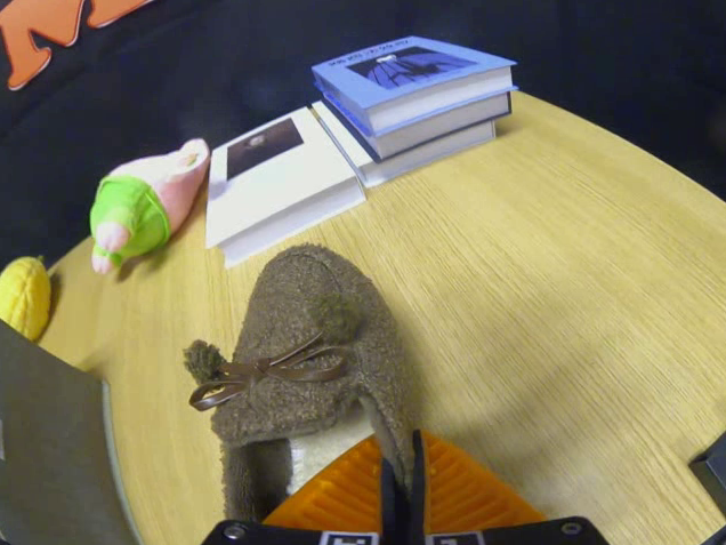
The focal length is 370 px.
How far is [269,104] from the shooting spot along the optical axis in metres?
0.63

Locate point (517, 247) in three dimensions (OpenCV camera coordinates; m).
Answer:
(0.115, -0.022, 0.263)

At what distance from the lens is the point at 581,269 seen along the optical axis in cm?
23.2

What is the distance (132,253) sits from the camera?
405 millimetres

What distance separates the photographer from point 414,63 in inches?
13.59

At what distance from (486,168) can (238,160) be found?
313mm

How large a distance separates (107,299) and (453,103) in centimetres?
49.1

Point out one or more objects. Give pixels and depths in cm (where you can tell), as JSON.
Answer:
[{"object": "storage box", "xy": [41, 448]}, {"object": "white book", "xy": [275, 179], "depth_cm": 37.9}, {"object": "wooden table", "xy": [578, 311], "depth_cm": 21.3}, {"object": "brown fuzzy shoe", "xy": [309, 345]}]

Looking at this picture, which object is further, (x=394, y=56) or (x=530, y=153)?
(x=394, y=56)

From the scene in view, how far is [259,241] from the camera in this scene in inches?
14.00

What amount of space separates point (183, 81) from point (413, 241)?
569mm

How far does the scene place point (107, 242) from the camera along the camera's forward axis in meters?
0.34

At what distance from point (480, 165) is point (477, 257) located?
0.13 m

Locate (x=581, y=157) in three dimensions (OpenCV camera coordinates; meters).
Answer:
(0.211, -0.133, 0.306)

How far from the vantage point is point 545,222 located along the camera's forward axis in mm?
270

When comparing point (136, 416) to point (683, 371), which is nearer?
point (683, 371)

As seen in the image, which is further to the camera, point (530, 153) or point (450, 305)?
point (530, 153)

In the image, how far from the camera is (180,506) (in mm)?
207
